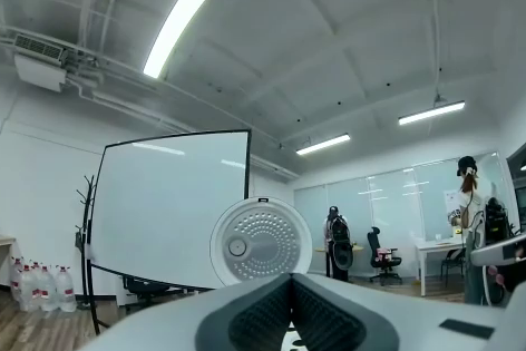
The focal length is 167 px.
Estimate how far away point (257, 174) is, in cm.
424.9
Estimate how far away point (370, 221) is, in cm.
353.8
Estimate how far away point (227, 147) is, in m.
0.901
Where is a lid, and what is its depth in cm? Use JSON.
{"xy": [261, 245], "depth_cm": 42.5}
